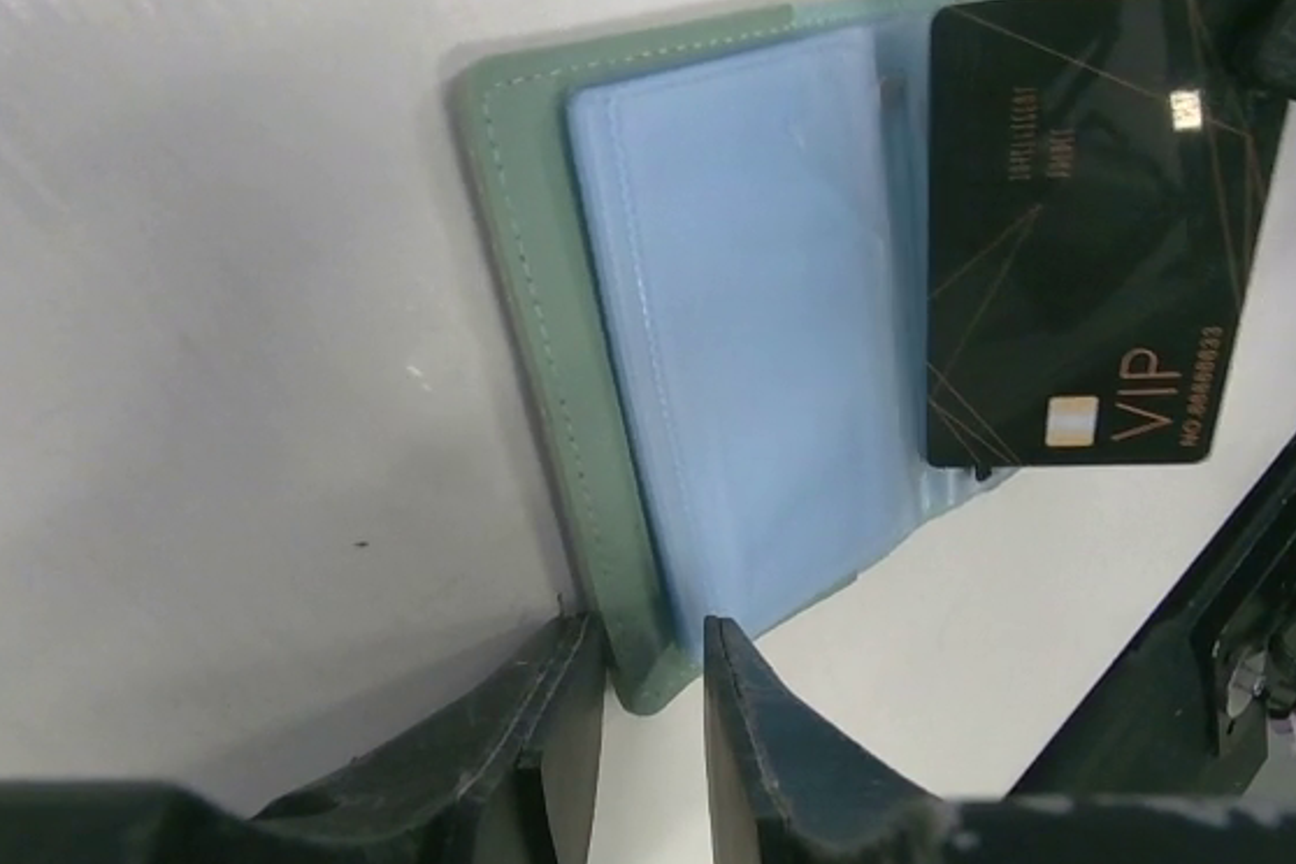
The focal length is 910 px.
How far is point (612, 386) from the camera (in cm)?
13.7
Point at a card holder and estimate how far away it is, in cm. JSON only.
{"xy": [737, 312], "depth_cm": 14.3}
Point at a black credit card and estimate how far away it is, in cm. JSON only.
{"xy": [1071, 228], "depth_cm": 15.6}
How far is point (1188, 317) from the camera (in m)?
0.159
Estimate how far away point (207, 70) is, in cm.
9.9
